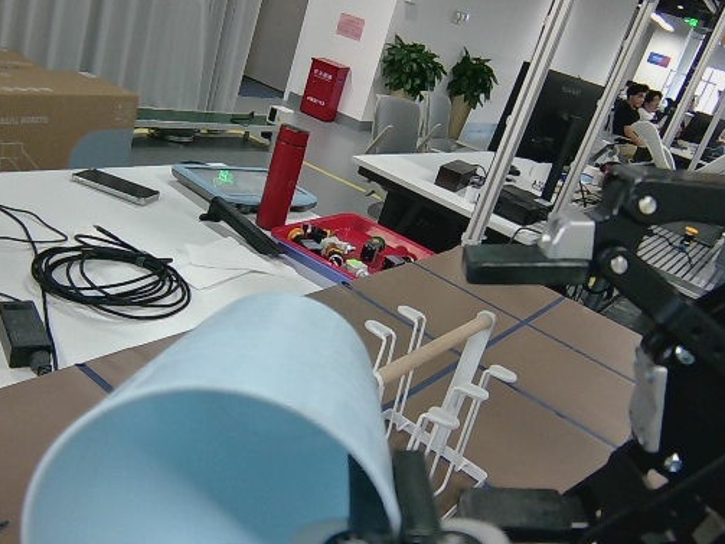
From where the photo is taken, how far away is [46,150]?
286.0 cm

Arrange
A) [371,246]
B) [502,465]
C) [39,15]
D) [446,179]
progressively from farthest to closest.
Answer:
1. [39,15]
2. [446,179]
3. [371,246]
4. [502,465]

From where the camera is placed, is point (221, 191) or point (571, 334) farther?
point (221, 191)

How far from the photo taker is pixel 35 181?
1.27 m

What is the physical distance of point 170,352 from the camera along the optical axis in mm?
155

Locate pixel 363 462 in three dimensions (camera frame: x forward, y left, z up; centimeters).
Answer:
(13.3, 0.0, -3.8)

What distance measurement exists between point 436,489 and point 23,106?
2.62m

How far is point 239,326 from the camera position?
0.538 ft

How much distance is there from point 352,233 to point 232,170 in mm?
340

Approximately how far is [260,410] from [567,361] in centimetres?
96.5

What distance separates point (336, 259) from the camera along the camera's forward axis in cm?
128.0

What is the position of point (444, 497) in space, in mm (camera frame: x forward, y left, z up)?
(688, -83, -228)

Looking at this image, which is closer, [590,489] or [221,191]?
[590,489]

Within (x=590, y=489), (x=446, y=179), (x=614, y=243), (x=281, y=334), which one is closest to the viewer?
(x=281, y=334)

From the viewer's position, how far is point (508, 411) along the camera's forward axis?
0.88 metres

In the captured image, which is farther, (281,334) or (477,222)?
(477,222)

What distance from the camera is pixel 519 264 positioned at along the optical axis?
205 mm

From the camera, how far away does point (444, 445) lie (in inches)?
28.47

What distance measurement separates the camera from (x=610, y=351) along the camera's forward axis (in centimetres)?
117.5

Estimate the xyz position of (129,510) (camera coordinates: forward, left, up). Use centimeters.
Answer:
(16.4, 5.7, -5.8)

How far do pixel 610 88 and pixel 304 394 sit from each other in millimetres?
1872

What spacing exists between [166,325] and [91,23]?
331.8 cm

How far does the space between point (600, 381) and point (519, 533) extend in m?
0.88
